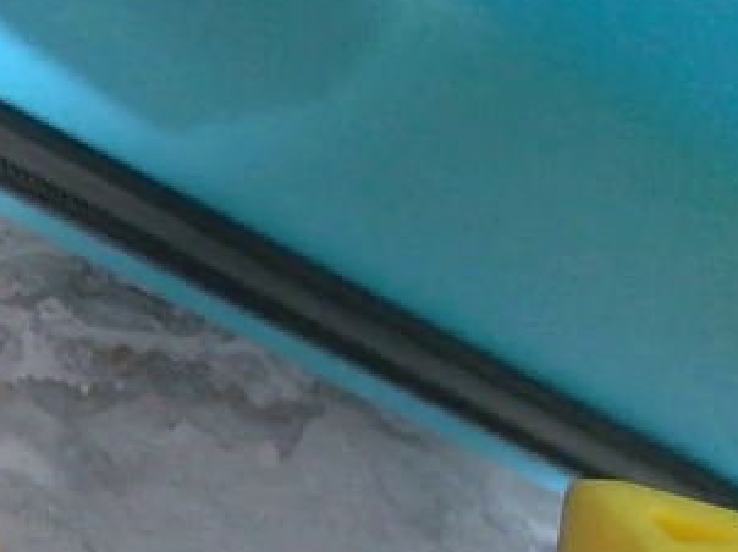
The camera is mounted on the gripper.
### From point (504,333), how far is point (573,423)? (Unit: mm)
25 millimeters

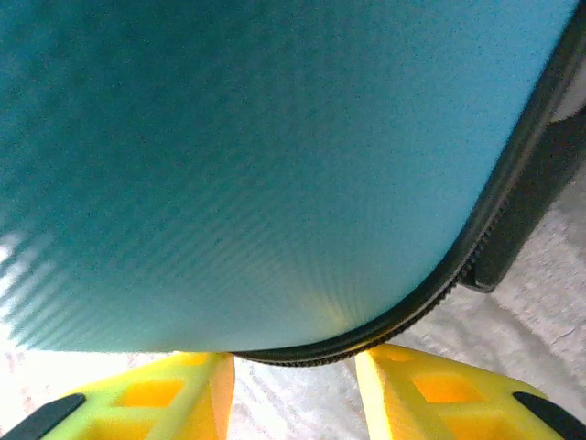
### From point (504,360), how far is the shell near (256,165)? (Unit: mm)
160 millimeters

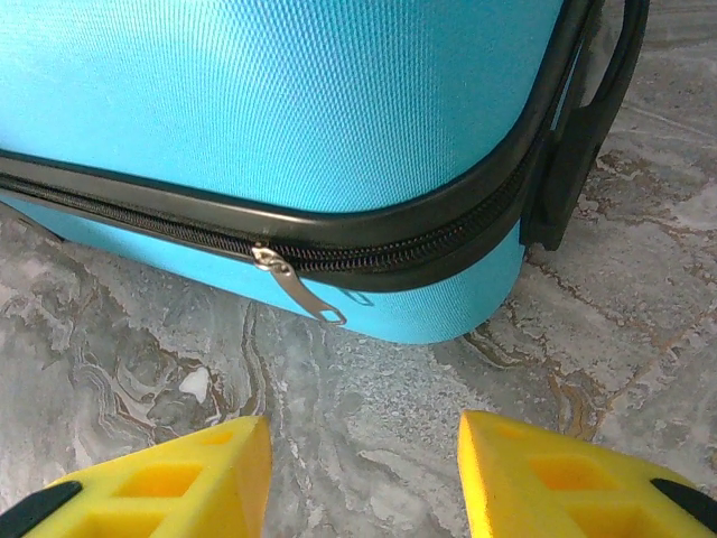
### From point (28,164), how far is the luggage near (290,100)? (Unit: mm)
139 millimeters

